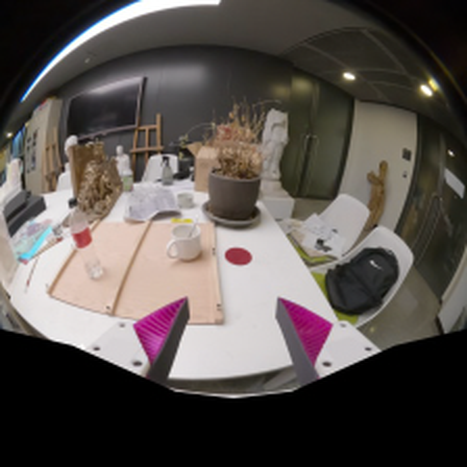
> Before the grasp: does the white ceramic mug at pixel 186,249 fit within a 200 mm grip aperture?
Yes.
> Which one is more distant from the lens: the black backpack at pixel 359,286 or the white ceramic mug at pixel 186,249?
The black backpack.
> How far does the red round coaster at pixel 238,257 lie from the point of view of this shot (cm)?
About 59.5 cm.
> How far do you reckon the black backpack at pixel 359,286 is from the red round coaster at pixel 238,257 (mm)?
About 667 mm.
